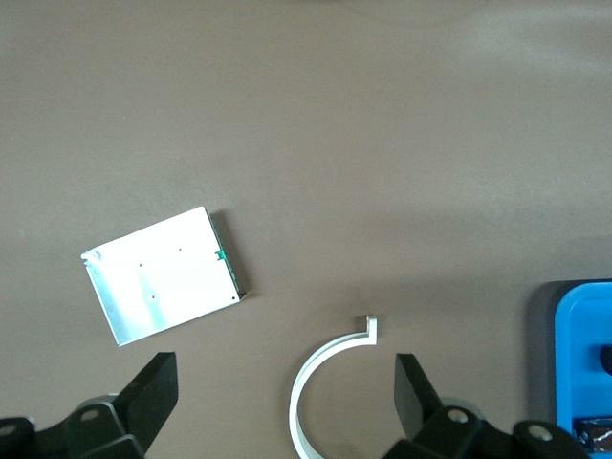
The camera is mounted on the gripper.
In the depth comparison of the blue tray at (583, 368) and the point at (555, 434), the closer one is the point at (555, 434).
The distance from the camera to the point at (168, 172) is 392 mm.
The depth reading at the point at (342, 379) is 397 mm.
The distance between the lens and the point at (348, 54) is 386 mm.
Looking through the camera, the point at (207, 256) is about 355 mm away.
